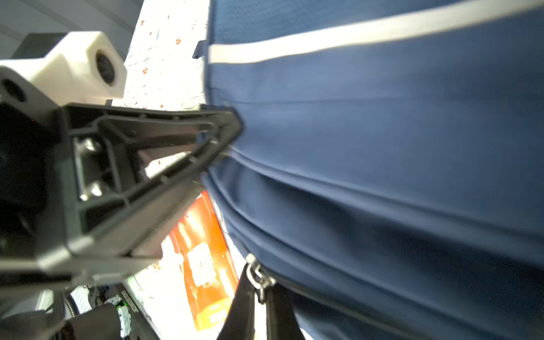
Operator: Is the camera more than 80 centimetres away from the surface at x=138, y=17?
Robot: nope
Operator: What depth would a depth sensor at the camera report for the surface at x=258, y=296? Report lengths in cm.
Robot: about 7.3 centimetres
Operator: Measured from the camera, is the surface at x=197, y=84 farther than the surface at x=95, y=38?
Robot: yep
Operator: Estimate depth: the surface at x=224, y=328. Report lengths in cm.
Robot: about 5.6 centimetres
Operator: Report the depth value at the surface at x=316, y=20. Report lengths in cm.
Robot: about 6.2 centimetres
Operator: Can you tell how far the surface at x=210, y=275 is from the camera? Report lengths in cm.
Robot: about 21.9 centimetres
